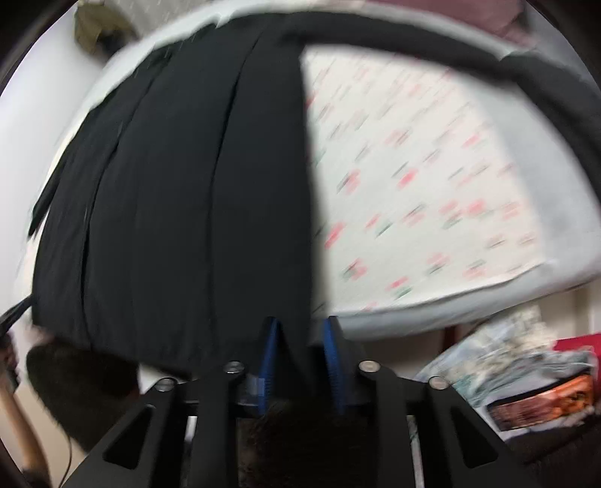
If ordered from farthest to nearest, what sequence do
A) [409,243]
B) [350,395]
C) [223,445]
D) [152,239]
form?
[152,239], [409,243], [350,395], [223,445]

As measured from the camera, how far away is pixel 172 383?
64 mm

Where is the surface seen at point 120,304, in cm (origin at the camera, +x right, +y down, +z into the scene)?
(-18.5, 4.3, 18.5)

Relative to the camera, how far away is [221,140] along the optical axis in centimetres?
20.5

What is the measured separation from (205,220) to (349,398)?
0.560 feet

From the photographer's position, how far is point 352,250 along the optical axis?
0.16 meters

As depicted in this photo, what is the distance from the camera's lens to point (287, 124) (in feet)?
0.63

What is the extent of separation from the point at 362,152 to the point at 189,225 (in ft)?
0.52

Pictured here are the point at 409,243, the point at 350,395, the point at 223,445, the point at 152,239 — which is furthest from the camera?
the point at 152,239

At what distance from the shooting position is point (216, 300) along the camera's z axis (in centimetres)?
16.7

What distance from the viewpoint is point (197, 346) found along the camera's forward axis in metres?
0.16

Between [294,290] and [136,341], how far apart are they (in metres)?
0.17

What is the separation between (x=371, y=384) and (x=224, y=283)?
13.2 cm

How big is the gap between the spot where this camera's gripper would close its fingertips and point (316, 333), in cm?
2.6

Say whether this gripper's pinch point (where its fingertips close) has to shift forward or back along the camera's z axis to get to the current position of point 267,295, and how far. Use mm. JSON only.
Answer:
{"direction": "forward", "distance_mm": 31}

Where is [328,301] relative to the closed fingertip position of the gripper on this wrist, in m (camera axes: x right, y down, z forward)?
(0.018, -0.011, 0.025)

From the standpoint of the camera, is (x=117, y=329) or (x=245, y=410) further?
(x=117, y=329)

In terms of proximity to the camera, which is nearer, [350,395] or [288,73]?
[350,395]

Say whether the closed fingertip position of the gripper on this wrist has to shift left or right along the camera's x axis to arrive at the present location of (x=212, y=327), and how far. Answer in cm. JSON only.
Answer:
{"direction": "left", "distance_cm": 6.7}

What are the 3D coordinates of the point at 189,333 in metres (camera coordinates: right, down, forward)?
(-0.088, 0.057, 0.166)

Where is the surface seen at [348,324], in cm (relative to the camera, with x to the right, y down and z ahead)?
(3.2, 4.1, 14.9)

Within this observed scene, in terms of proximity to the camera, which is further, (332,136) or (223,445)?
(332,136)

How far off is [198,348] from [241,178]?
5.67 inches

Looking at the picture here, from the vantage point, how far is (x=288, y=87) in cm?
20.8

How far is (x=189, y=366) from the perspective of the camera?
16.1 cm

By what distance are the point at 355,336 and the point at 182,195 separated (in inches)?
7.58

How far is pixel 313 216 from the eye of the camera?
171 millimetres
